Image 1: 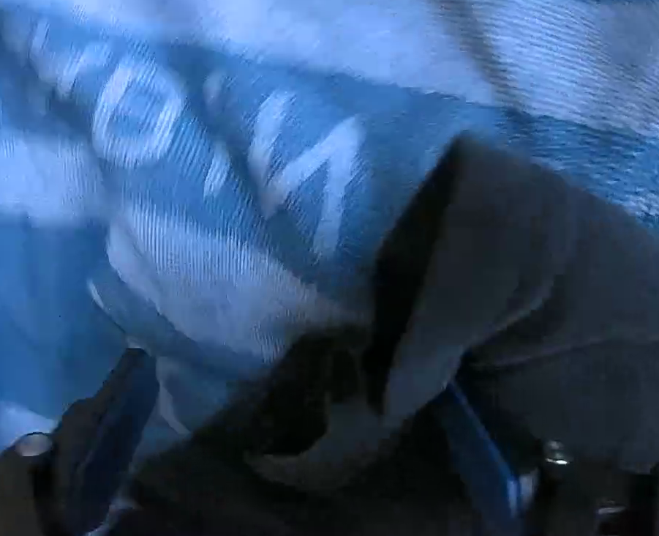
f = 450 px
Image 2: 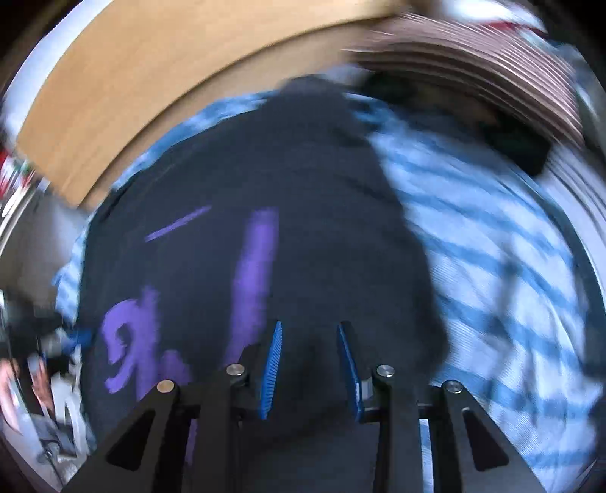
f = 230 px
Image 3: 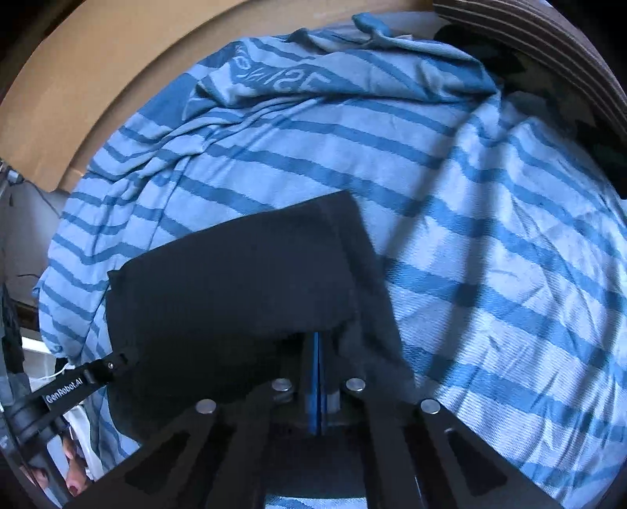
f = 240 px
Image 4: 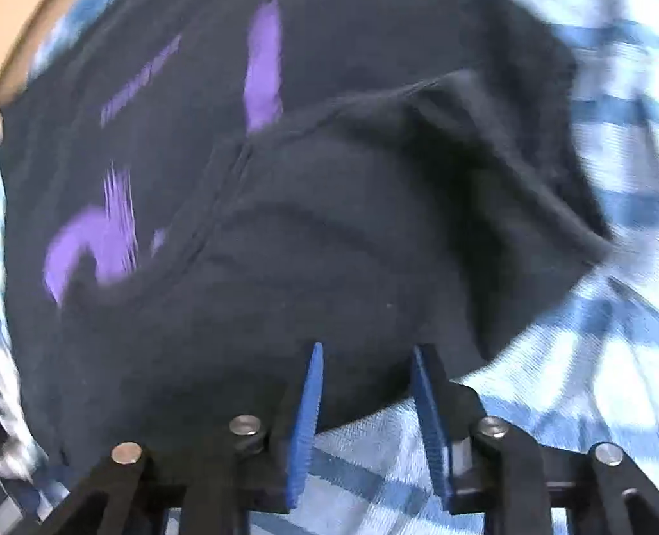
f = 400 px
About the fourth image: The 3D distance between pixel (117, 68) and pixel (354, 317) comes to 11.9 inches.
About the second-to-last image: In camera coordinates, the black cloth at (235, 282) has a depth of 5.0 inches.
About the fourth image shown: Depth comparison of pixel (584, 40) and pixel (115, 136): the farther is pixel (115, 136).
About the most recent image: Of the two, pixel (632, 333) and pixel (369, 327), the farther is pixel (369, 327).
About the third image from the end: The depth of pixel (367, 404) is 2.6 inches.
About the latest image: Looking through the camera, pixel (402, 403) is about 5.8 inches away.
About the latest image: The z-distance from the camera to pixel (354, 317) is 6.4 inches.
